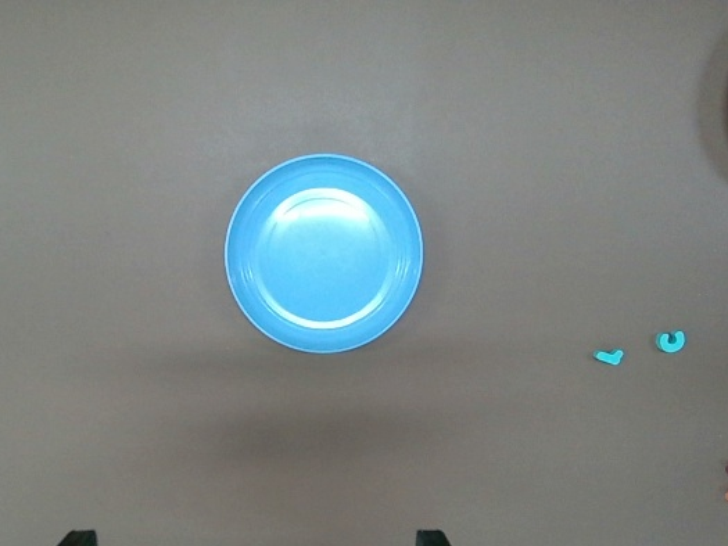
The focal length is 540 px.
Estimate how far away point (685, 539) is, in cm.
59.6
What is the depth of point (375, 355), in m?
0.577
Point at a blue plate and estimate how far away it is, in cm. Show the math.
Position in the image: (323, 252)
Opposite edges: (323, 154), (323, 352)
Apparent size = 352 - 154 = 198 px
Actual size ≈ 19.7 cm
Distance from the camera = focal length * actual size / apparent size = 540 * 19.7 / 198 = 53.7 cm
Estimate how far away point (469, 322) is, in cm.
56.6
